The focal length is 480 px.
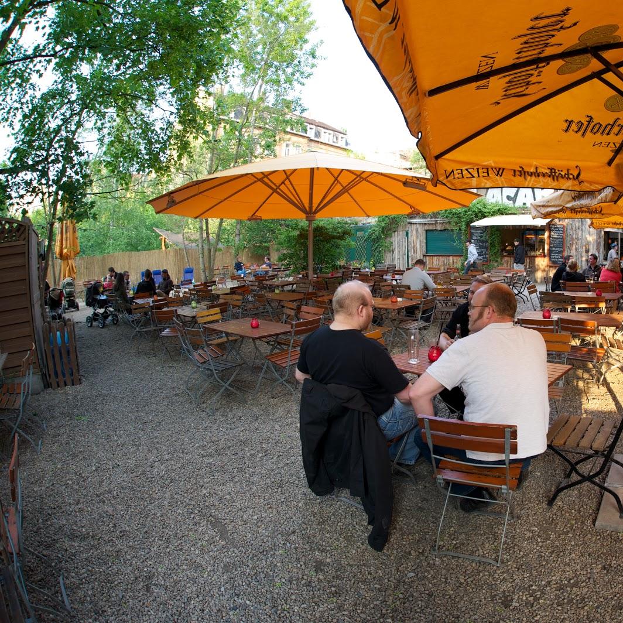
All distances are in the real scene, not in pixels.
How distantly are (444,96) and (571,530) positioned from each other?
2664 mm

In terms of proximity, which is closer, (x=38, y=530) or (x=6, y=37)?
(x=38, y=530)

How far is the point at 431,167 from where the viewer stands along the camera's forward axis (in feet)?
9.43

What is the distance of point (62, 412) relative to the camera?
5.66m

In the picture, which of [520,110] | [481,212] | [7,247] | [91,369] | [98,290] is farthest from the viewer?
[481,212]

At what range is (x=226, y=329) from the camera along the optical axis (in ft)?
19.8

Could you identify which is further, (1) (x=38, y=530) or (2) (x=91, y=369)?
(2) (x=91, y=369)

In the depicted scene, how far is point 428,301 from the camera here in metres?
8.12

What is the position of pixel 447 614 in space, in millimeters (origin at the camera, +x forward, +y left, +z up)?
(2357, -672, -1497)

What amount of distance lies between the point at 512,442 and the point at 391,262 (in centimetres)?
2104

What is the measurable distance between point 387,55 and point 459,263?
20.0 metres

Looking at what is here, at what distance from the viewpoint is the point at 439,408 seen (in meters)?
5.14

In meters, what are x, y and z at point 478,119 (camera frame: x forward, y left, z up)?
(2.47, -0.86, 0.99)

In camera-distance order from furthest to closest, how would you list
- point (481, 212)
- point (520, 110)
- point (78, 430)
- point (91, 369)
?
point (481, 212)
point (91, 369)
point (78, 430)
point (520, 110)

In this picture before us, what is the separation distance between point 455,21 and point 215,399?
4.92 metres

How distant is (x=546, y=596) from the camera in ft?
7.98

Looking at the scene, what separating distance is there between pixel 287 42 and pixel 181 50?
12.8 metres

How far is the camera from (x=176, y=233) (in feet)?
117

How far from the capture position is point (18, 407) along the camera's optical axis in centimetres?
446

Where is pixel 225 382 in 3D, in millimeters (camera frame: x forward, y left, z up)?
(6422, 1162, -957)

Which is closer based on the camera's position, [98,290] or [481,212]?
[98,290]

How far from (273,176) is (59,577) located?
22.8ft

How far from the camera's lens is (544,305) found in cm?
916
